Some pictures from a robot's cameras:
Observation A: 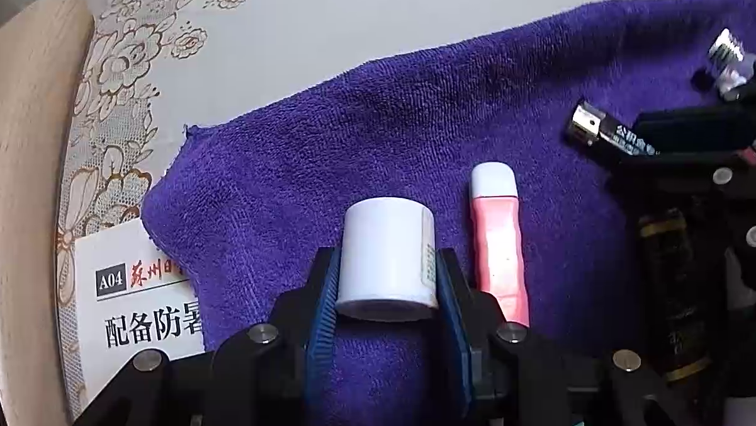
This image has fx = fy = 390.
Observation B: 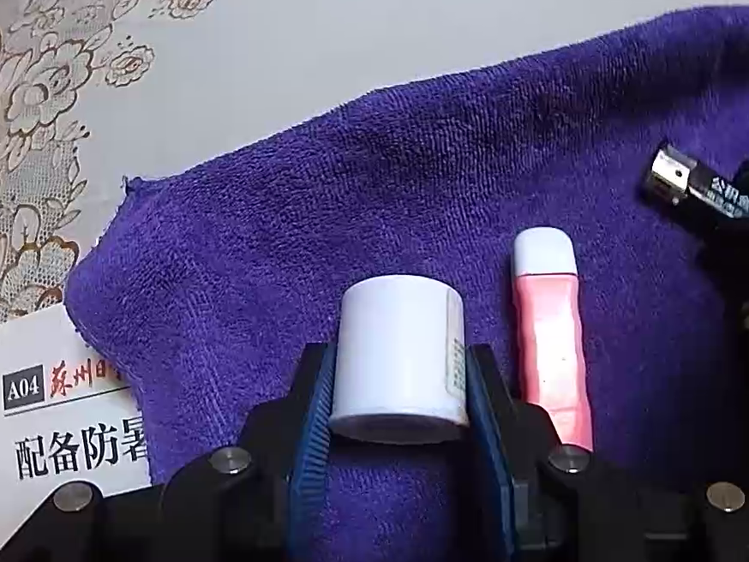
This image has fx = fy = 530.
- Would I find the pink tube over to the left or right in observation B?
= right
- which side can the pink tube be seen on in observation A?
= right
